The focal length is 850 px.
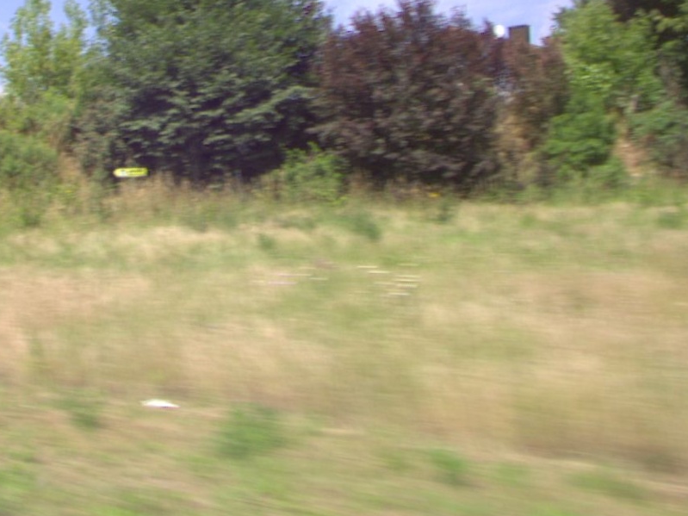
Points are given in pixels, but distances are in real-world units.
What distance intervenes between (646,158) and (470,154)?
22.7 ft

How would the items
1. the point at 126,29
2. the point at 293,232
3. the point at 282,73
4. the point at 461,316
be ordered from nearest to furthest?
the point at 461,316
the point at 293,232
the point at 282,73
the point at 126,29

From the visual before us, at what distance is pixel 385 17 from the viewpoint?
2003cm

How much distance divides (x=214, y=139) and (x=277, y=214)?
327 centimetres

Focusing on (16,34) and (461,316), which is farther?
(16,34)

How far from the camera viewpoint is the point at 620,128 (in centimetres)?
2617

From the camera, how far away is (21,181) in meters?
17.0

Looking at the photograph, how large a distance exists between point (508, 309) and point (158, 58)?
1539 cm

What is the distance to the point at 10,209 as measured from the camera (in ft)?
57.4

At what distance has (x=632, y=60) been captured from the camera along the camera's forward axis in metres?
26.3

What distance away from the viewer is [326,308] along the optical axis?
5.81 meters

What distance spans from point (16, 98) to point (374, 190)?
395 inches

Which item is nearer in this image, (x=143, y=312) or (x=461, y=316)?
(x=461, y=316)

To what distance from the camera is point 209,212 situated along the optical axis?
1607 cm

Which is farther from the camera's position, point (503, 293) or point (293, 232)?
point (293, 232)

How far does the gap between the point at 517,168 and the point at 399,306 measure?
48.9 ft

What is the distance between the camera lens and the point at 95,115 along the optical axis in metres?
21.2

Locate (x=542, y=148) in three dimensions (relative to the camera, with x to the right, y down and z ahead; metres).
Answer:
(4.39, -2.44, 20.48)

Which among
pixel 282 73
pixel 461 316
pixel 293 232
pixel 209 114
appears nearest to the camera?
pixel 461 316

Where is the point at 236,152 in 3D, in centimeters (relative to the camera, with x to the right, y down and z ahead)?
(-266, -248, 2074)

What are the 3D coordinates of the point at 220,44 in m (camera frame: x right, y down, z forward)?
(-3.01, -5.01, 20.28)

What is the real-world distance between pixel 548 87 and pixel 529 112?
5.41 ft

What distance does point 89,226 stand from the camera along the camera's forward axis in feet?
49.9
